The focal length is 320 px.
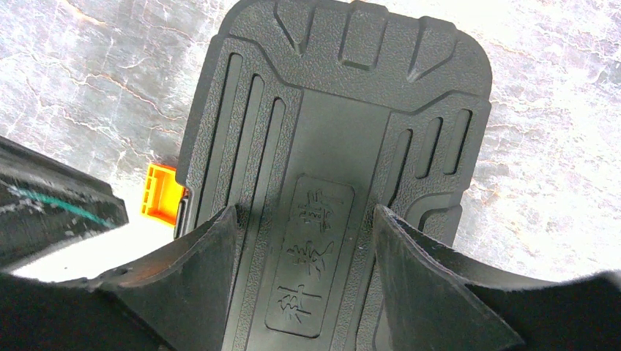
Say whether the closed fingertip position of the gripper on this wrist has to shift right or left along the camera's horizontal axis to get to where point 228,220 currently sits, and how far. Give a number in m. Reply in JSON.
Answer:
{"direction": "left", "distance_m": 0.031}

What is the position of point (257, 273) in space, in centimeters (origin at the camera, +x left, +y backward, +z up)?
(2.5, -15.1, -4.6)

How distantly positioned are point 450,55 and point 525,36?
0.373ft

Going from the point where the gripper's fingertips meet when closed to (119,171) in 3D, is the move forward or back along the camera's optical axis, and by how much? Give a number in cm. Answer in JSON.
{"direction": "forward", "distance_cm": 6.6}

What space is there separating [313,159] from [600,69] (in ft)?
0.69

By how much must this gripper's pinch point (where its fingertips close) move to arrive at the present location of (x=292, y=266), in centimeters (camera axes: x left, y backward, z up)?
(0.7, -0.2, -2.6)

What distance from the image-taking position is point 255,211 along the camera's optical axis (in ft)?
0.49

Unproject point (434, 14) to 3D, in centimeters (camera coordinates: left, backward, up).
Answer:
(-8.2, -20.4, 10.6)

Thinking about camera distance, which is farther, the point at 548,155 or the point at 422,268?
the point at 548,155

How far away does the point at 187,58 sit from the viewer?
0.681 feet

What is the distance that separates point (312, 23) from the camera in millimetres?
136

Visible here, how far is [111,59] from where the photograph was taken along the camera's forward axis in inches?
8.19

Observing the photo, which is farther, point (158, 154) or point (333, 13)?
point (158, 154)

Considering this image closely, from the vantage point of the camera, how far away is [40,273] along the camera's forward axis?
0.22 m

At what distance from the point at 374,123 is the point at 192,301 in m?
0.10

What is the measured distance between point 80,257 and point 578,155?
1.152 feet

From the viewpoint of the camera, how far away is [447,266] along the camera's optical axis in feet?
0.26

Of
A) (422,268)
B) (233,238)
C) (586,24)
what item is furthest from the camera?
(586,24)

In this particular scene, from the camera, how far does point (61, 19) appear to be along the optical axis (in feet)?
0.68

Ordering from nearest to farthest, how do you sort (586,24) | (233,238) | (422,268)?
1. (422,268)
2. (233,238)
3. (586,24)

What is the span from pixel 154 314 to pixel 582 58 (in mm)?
275

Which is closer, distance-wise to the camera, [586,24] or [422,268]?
[422,268]

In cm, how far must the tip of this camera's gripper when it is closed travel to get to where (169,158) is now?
11.7

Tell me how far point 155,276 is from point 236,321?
3.79 inches

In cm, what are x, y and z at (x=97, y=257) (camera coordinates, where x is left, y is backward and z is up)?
(14.9, -22.1, -5.7)

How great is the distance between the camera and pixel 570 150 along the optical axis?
0.694ft

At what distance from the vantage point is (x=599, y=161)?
0.695 ft
